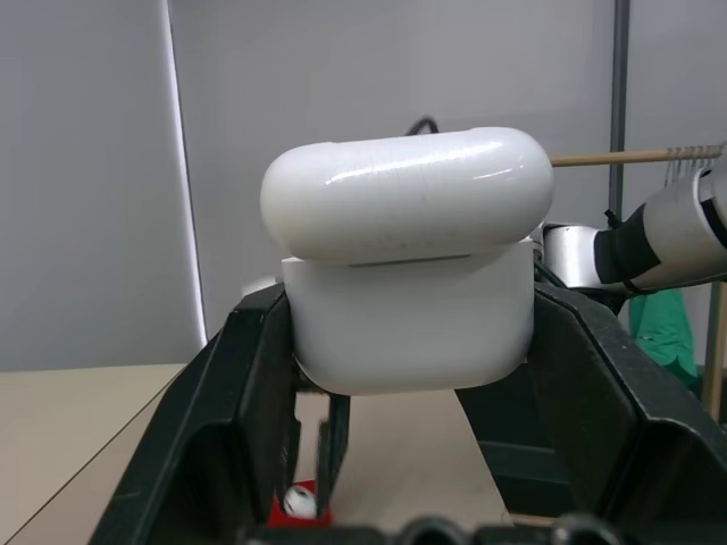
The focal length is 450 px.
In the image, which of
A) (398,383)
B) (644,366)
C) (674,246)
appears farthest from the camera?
(674,246)

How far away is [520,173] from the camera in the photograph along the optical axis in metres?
0.072

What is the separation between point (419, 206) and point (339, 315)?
0.092ft

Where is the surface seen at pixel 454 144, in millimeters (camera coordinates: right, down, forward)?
(15, -22, 74)

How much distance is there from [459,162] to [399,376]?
1.68 inches

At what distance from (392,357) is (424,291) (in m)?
0.015

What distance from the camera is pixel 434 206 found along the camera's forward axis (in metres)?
0.072

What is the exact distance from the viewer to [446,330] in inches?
3.42

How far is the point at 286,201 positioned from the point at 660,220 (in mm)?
301

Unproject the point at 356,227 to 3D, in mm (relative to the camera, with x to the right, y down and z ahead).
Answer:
(-2, -8, 74)

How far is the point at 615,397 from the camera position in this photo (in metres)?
0.061

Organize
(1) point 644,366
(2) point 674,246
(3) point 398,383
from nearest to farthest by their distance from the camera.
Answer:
(1) point 644,366, (3) point 398,383, (2) point 674,246

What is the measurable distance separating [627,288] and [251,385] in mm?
333

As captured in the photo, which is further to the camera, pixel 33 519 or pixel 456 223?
pixel 33 519

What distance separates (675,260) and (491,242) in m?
0.279

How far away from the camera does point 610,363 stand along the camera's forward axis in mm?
64

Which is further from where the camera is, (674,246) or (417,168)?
(674,246)

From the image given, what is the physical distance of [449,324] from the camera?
87 millimetres

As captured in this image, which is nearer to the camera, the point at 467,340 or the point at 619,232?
the point at 467,340

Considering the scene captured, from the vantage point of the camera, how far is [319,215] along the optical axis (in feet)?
0.240

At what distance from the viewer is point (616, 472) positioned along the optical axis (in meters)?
0.062

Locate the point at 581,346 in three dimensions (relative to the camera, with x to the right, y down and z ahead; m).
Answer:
(0.034, 0.011, 0.070)

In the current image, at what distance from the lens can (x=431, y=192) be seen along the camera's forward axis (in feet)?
0.236
